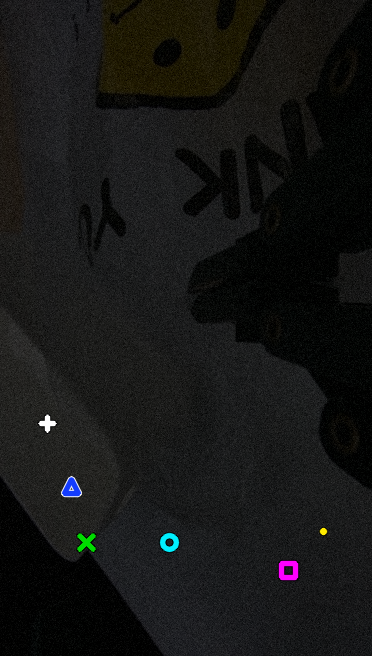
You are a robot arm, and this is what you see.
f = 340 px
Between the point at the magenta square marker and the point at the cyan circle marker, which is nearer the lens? point at the magenta square marker
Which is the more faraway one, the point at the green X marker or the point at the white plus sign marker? point at the white plus sign marker
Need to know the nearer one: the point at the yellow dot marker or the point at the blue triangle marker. point at the yellow dot marker
